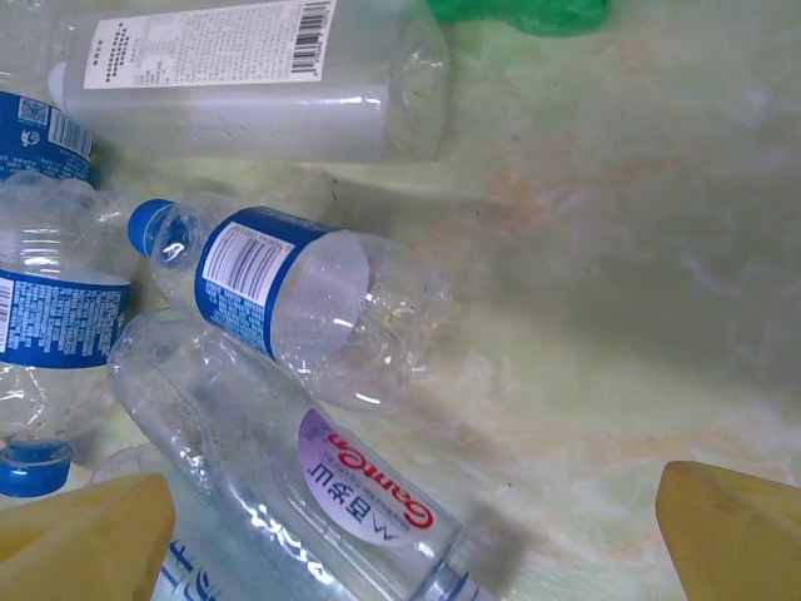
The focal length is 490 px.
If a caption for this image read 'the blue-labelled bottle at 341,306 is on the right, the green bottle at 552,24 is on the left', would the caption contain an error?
yes
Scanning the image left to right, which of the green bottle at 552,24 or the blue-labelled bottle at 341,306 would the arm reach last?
the green bottle
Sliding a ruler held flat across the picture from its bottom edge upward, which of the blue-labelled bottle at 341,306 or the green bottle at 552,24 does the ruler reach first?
the blue-labelled bottle
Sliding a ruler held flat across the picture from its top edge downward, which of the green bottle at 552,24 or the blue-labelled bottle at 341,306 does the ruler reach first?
the green bottle
